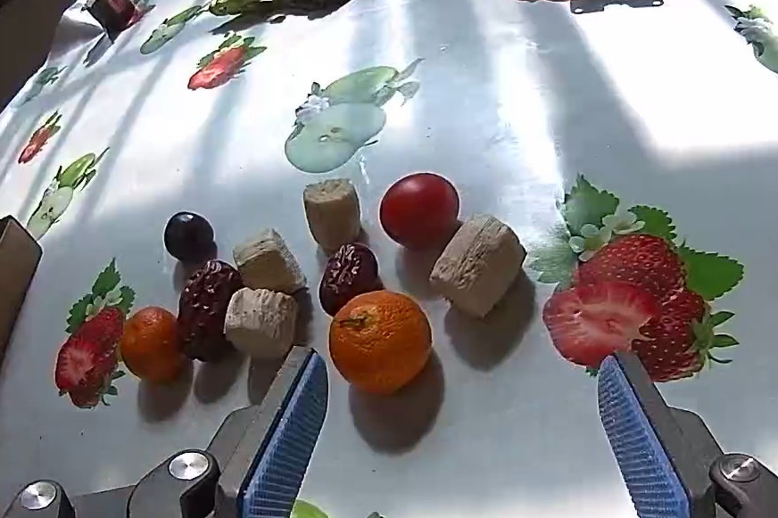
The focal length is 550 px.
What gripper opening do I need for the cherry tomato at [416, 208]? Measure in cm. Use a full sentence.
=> The cherry tomato at [416, 208] measures 3.1 centimetres across.
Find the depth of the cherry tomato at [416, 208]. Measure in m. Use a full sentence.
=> From the lens, the cherry tomato at [416, 208] is about 0.210 metres away.
